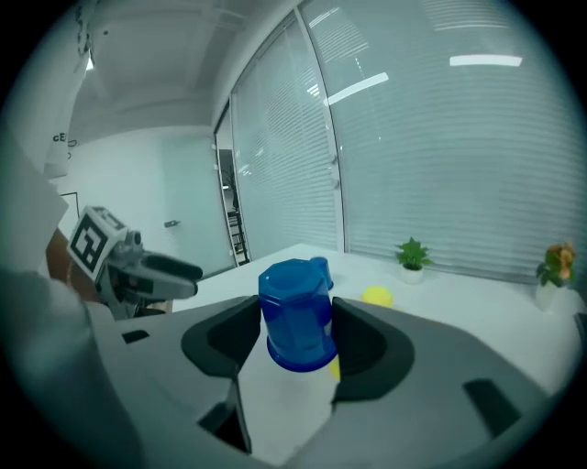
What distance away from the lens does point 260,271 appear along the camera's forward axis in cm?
48.2

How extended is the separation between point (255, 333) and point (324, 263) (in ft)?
0.871

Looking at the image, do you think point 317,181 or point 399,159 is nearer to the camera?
point 399,159

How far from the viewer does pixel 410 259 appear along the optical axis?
11.22 inches

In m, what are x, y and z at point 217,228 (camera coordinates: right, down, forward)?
(-1.174, -0.068, 1.973)

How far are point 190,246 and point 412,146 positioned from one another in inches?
93.63

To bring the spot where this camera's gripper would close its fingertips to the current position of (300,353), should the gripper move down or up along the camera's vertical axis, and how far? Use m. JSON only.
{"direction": "down", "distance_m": 0.037}

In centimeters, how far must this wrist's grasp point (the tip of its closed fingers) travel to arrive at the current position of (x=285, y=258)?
46.4

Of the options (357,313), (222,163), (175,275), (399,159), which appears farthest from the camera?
(222,163)

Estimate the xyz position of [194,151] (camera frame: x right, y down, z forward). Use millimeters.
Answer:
(-1463, -1201, 1613)

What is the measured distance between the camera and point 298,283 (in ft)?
0.288

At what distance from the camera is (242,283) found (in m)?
0.419

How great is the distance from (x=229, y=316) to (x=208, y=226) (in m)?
2.210

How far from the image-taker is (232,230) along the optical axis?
2165 mm

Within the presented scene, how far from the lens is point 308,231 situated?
0.679 m

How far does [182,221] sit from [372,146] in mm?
2227

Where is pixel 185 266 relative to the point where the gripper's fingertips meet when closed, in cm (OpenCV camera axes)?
(-18.3, 0.5, 9.7)

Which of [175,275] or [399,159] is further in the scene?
[399,159]

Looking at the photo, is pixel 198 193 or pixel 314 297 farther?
pixel 198 193

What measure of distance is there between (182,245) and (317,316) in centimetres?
225.0

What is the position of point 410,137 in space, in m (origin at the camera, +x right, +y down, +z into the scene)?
(0.331, -0.272, 0.279)

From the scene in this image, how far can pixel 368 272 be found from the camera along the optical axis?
0.375 meters

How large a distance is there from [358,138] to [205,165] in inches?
84.93

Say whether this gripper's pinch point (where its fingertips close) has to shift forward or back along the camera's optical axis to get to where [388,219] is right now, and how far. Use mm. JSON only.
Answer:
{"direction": "forward", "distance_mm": 291}

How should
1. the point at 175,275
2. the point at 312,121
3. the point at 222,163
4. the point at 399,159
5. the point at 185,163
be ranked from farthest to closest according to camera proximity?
the point at 222,163
the point at 185,163
the point at 312,121
the point at 399,159
the point at 175,275

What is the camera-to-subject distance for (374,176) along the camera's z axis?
39.7 cm

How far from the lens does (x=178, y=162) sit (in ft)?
4.925
